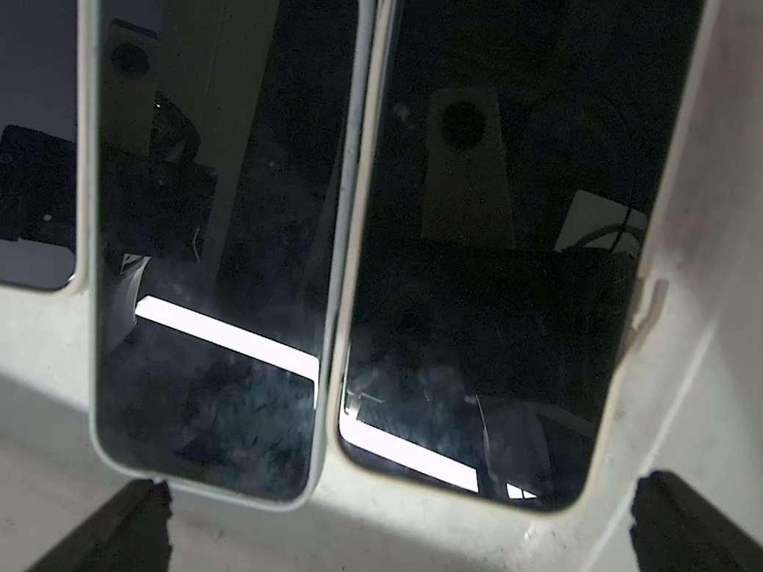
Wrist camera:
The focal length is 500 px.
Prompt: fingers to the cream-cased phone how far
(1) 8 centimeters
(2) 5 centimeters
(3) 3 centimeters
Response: 1

